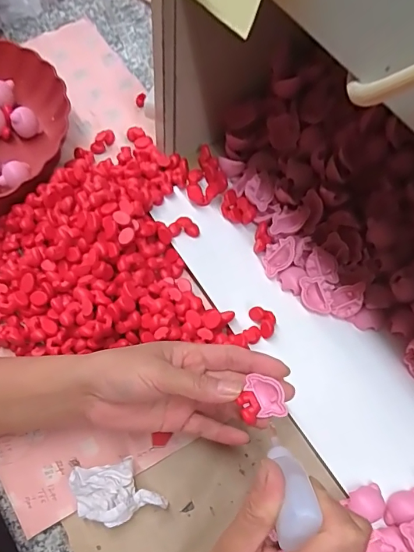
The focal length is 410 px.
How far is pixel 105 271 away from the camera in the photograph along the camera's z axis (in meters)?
0.393

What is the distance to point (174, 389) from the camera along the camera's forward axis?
27.9 cm

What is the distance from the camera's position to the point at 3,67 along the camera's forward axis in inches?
21.52

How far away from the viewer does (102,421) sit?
289mm

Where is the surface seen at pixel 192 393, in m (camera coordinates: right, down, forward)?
(-0.011, 0.086, 0.281)

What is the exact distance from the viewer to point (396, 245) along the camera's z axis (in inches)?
17.47

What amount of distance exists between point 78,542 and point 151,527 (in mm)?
63

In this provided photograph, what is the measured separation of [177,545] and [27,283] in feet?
0.895

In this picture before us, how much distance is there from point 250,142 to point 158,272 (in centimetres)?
16.4

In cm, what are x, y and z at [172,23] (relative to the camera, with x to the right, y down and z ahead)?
(-3.4, -17.9, 39.1)

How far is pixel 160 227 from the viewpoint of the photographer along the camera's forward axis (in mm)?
435

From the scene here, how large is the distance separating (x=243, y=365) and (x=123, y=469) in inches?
5.09

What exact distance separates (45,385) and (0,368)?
46mm

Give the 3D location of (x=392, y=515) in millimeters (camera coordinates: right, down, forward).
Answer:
(147, 192, 304)

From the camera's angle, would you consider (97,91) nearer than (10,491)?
No

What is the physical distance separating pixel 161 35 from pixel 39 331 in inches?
10.14

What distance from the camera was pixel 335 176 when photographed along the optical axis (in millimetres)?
448

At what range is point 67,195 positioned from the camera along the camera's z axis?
0.428 metres

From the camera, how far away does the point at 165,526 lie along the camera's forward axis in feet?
0.977
